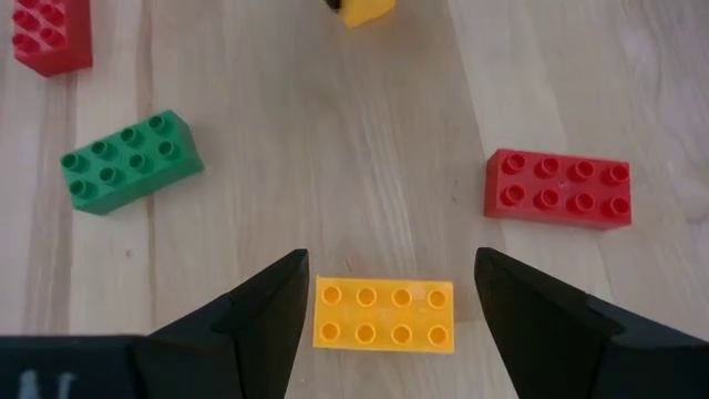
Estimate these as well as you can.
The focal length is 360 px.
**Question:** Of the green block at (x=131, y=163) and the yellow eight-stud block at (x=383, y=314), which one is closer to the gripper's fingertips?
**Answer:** The yellow eight-stud block.

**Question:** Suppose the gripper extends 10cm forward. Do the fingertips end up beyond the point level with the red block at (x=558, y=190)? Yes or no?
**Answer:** Yes.

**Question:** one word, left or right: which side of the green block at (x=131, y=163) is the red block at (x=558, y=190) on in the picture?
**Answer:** Right.

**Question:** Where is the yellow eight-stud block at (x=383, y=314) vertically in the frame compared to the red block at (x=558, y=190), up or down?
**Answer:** Down.

